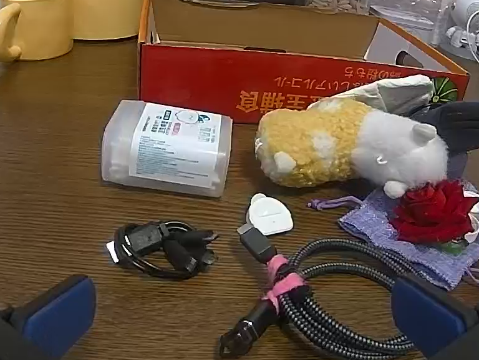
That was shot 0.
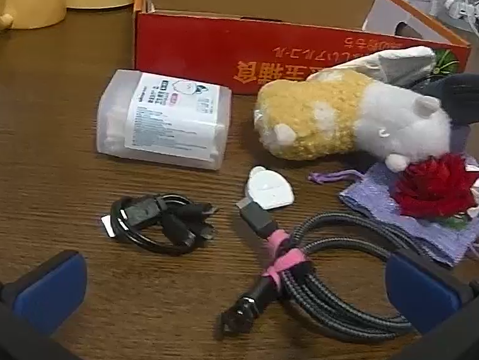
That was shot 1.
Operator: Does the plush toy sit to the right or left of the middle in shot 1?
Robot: right
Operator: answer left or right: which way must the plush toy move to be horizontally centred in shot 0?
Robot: left
